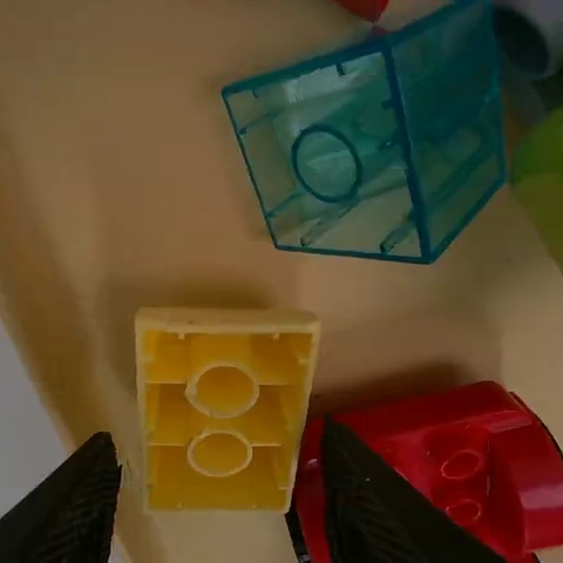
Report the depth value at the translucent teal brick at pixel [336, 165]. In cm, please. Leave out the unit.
7.4
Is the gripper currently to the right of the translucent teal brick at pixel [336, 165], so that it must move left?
no
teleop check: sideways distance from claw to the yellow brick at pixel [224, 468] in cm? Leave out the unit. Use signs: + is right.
0.1
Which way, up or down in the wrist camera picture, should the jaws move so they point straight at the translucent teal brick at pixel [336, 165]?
up
